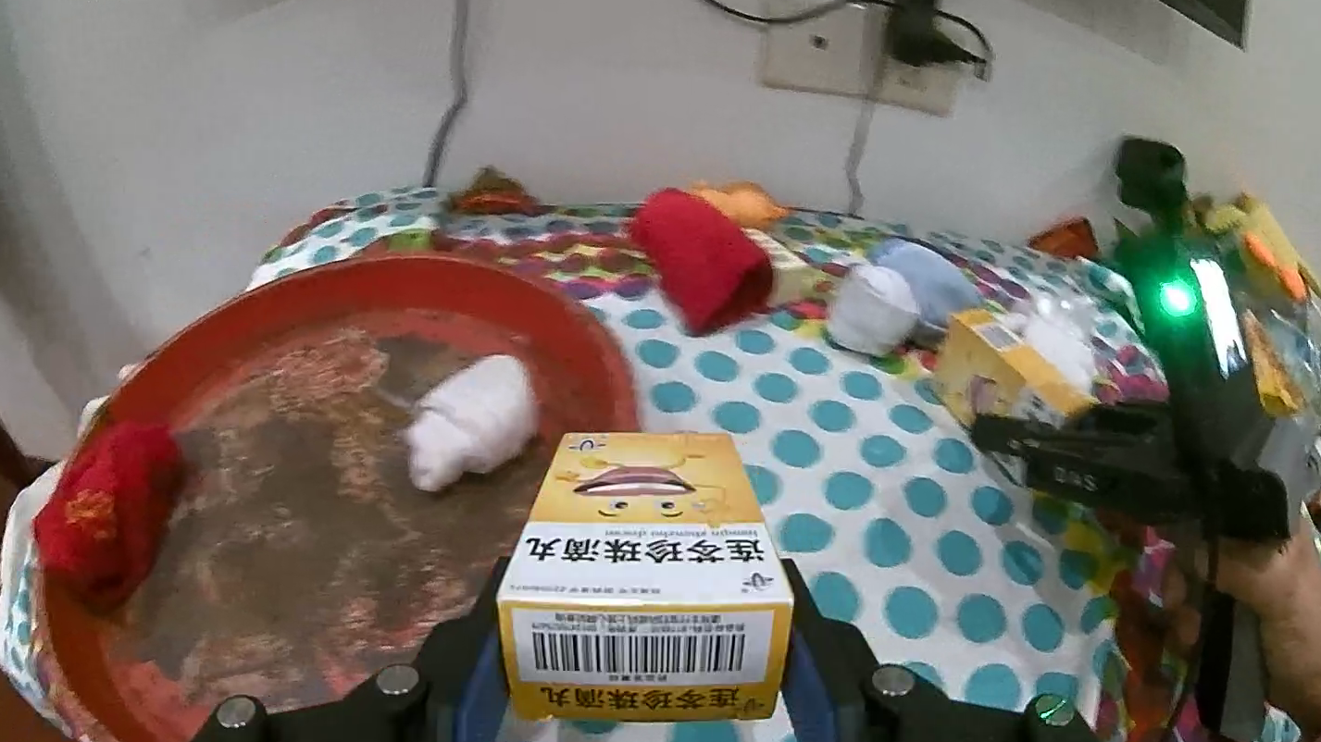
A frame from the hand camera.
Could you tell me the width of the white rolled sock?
Approximately 6.5 centimeters.
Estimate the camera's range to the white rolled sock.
Approximately 23.9 centimeters.
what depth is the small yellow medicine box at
Approximately 9.9 centimeters.
